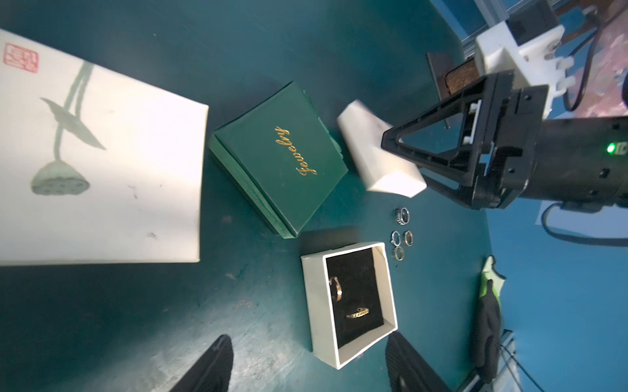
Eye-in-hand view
Looking at the green Jewelry box seen at (275, 149), how wide is it? Answer in inches. Answer: Probably around 3.4 inches.
